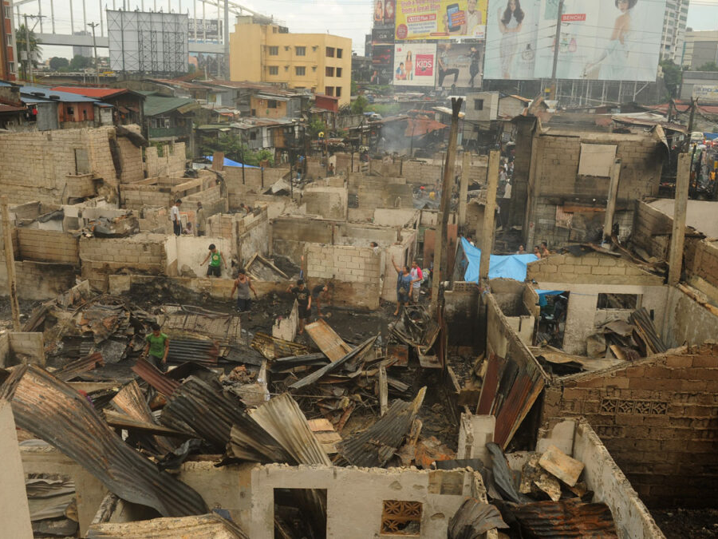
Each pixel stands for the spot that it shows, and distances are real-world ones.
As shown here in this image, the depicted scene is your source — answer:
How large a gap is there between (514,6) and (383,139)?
72.5 feet

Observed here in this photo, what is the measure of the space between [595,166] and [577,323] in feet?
32.3

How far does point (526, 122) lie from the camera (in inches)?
972

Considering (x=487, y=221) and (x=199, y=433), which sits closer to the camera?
(x=199, y=433)

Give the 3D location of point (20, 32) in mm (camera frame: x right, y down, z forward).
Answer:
(-28321, -19805, 53203)

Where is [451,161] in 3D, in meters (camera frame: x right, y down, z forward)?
(2.04, -2.39, 14.25)

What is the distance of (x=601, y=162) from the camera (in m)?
21.8

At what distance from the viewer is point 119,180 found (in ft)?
80.3

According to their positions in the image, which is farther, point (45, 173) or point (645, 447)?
point (45, 173)

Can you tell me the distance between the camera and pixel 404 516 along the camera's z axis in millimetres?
6832

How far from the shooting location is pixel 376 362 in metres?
12.6

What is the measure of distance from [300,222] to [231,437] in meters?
12.8

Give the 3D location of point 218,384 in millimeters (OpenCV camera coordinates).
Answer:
(-1888, 1548, 8613)

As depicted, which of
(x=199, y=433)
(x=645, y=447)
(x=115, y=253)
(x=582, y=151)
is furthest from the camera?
(x=582, y=151)

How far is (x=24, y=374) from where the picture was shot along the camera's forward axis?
20.9ft

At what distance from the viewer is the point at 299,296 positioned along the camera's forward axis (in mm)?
14973

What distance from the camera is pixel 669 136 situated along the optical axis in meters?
26.2

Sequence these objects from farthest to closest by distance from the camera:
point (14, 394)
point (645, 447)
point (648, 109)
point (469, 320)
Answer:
point (648, 109), point (469, 320), point (645, 447), point (14, 394)

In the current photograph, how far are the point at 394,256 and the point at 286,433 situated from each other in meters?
10.0

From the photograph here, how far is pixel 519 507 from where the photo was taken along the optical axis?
704cm

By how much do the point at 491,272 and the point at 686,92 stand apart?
57589 mm

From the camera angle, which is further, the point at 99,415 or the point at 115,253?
the point at 115,253

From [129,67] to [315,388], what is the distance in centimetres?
5395
